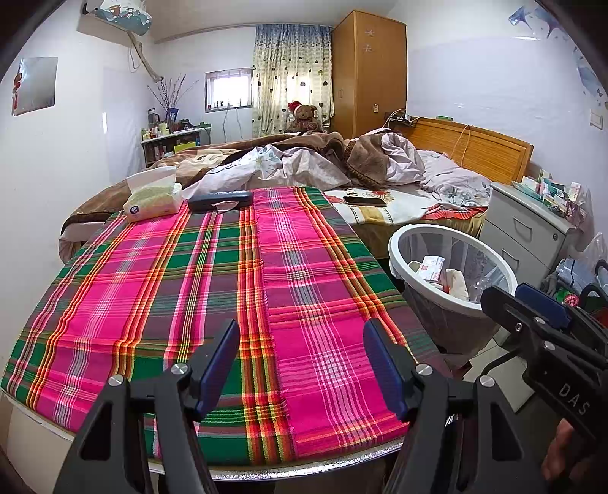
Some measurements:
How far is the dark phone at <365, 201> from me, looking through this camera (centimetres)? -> The depth is 82.1 cm.
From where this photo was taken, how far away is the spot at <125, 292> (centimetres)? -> The camera is 25.0 cm from the spot at <125, 292>.
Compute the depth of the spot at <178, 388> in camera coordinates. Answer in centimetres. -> That's 6.2 cm.
